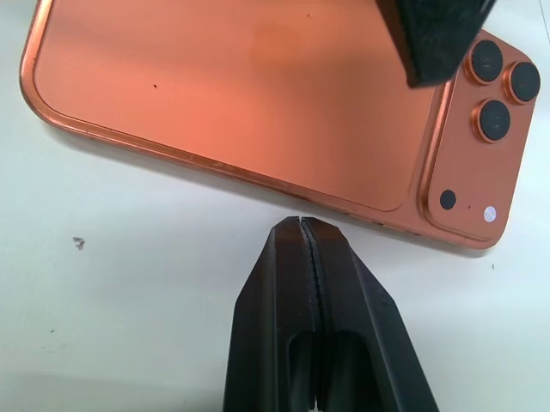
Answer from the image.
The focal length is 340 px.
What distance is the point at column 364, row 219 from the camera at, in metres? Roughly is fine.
The camera is 0.11 metres from the point at column 364, row 219.

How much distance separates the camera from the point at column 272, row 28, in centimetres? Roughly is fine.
10 centimetres.

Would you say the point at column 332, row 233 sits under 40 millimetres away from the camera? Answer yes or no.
no

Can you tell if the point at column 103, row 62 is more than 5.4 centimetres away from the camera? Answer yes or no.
yes

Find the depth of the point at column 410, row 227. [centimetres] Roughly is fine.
It's 12 centimetres away.

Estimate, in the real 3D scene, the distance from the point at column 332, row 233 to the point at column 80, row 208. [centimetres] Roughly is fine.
roughly 7 centimetres

